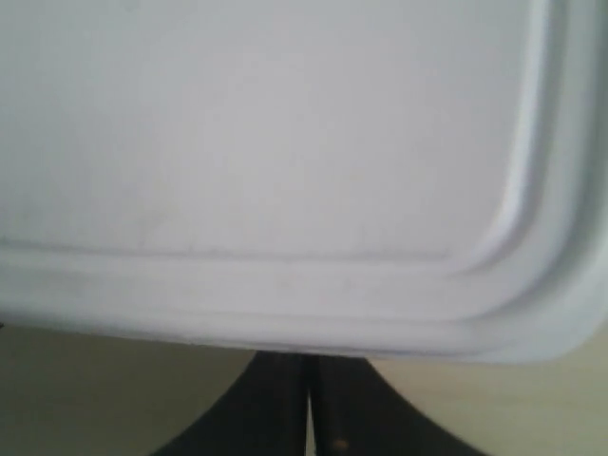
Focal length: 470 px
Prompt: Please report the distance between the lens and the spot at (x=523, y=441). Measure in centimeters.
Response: 11.9 centimeters

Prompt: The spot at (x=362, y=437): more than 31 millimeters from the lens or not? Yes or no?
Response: yes

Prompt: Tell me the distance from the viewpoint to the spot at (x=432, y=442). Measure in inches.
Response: 2.5 inches

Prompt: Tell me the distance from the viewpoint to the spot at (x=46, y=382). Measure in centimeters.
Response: 16.6 centimeters

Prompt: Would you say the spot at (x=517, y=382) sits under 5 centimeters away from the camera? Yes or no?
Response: no

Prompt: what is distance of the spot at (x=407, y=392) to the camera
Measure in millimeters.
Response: 128 millimeters

